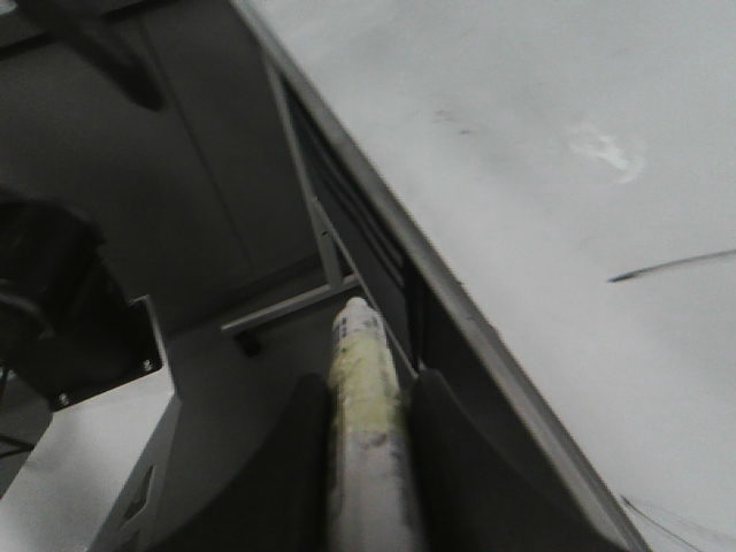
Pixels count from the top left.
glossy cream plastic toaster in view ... No.
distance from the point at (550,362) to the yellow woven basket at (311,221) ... No yellow woven basket in this image.
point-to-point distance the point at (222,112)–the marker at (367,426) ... 35.0 in.
